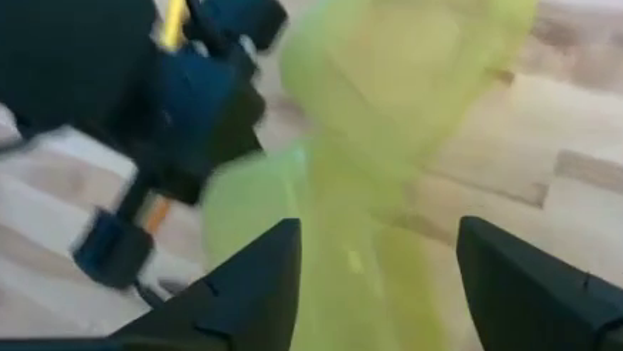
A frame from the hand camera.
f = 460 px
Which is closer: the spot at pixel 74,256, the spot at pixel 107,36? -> The spot at pixel 107,36.
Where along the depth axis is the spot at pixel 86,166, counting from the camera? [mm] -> About 451 mm.
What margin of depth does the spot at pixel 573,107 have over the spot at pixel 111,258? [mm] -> About 66 mm.
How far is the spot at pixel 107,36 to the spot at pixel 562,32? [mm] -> About 297 mm.
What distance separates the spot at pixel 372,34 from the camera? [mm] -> About 368 mm.
